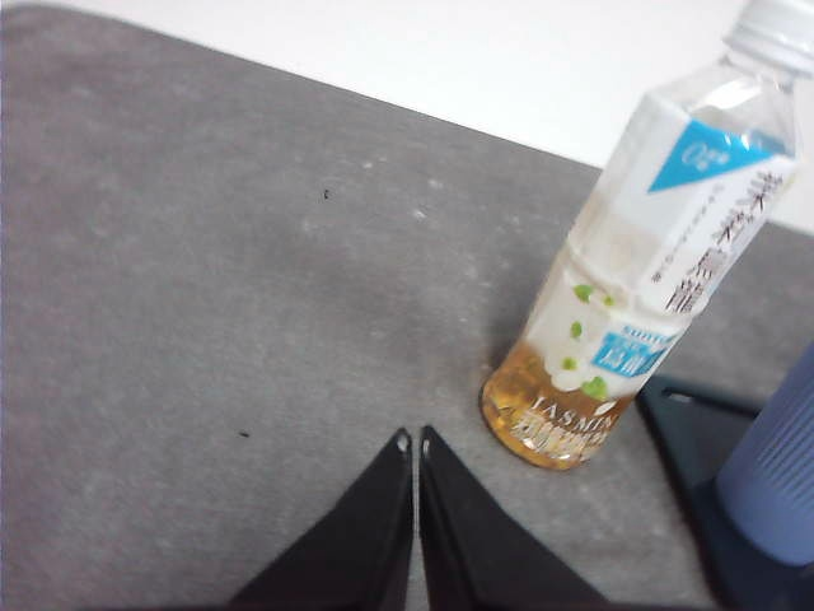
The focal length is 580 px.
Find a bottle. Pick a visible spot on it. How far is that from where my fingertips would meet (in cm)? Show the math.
Where the fingertips would meet: at (421, 445), depth ≈ 12.3 cm
Bottle: at (705, 158), depth ≈ 19.9 cm
Ahead = object depth − fingertip depth = 19.9 − 12.3 = 7.6 cm
Right of the fingertips ≈ 9.8 cm
Down from the fingertips ≈ -8.0 cm
Total distance = √(ahead² + right² + down²) = √(7.6² + 9.8² + (-8.0)²) = 14.8 cm
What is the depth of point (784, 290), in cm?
57.9
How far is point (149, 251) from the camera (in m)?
0.328
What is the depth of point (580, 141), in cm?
69.5
